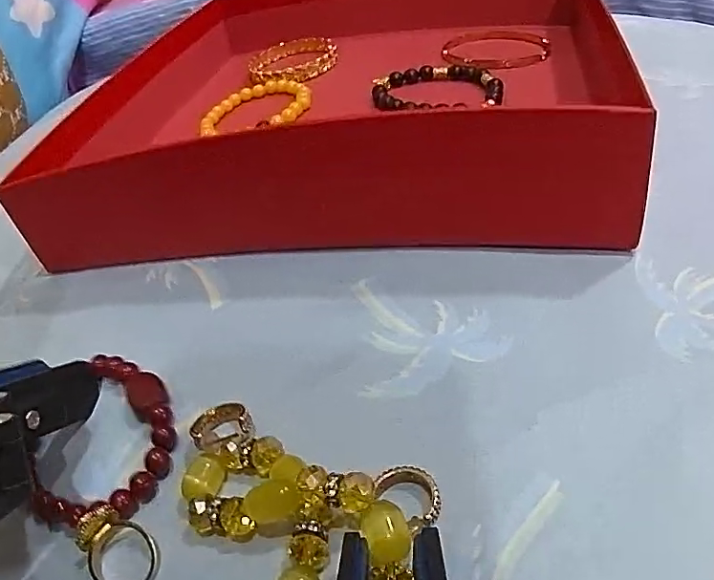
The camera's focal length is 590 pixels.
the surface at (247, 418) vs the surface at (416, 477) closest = surface at (416, 477)
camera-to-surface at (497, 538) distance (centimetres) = 12.0
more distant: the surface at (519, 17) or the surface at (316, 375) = surface at (519, 17)
